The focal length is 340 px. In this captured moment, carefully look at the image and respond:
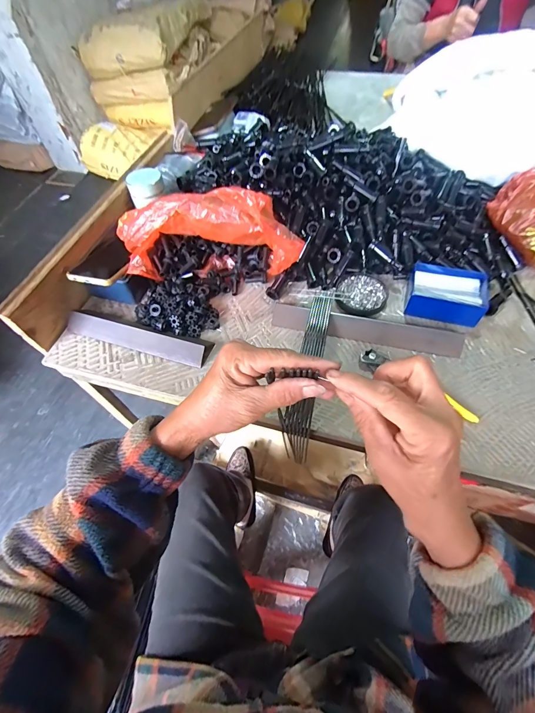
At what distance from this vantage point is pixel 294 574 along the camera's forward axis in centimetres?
100.5

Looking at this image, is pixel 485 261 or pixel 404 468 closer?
pixel 404 468

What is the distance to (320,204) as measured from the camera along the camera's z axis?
24.40 inches

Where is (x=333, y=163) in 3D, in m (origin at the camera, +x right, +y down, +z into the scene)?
(0.117, -0.346, 0.601)

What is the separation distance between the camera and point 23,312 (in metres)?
0.484

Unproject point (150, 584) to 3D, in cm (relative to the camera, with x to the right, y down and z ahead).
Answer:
(-19.1, 37.3, 55.0)

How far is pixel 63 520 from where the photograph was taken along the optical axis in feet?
0.881

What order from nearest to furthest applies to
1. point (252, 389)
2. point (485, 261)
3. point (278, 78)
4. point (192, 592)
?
point (252, 389) → point (192, 592) → point (485, 261) → point (278, 78)

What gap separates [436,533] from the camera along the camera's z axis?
231mm

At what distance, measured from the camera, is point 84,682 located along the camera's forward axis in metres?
0.260

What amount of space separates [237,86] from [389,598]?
1.288 metres

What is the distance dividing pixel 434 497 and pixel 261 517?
1003 millimetres

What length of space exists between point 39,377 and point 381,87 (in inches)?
69.06

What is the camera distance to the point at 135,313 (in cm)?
56.5

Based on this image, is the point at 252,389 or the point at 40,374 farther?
the point at 40,374

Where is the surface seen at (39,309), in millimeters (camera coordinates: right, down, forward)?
(-343, -71, 506)

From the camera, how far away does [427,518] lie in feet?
0.740

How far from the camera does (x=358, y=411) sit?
0.242m

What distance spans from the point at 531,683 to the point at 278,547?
93.9 centimetres

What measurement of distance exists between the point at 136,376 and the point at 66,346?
0.466ft

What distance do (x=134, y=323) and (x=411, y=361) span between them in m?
0.465

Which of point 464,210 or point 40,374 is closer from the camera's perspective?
point 464,210

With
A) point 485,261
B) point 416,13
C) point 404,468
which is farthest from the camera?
point 416,13
